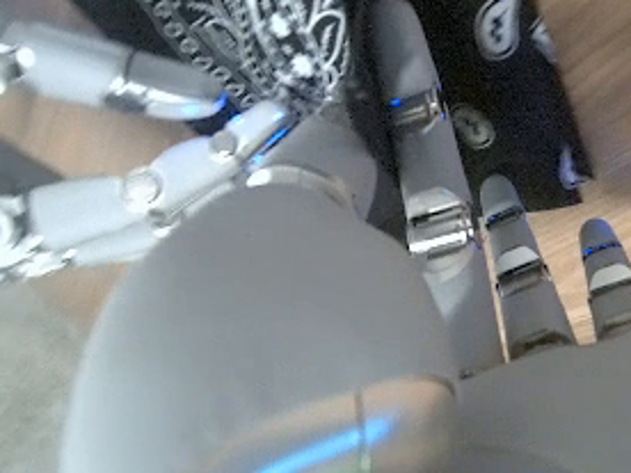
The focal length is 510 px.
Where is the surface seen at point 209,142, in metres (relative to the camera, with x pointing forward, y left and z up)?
(0.211, 0.038, 0.033)

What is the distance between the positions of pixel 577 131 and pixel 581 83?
0.062 ft

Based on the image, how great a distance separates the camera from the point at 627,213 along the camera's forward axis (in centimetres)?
21.2

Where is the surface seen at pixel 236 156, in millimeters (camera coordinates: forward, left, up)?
(210, 28, 29)

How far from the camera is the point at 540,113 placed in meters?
0.184

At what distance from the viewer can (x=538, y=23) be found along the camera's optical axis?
0.170m

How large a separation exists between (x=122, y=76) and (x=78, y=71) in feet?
0.041

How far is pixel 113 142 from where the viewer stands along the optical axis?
385mm

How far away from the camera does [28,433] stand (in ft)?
2.374

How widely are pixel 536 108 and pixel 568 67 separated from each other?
2.0 cm

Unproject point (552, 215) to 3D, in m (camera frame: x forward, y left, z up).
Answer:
(0.239, -0.120, 0.009)

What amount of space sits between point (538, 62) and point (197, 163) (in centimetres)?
13.3

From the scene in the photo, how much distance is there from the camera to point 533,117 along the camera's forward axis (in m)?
0.187

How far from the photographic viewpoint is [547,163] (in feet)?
0.643

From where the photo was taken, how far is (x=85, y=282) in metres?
0.634

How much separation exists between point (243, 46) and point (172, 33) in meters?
0.040

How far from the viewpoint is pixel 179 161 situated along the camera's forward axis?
20.9cm
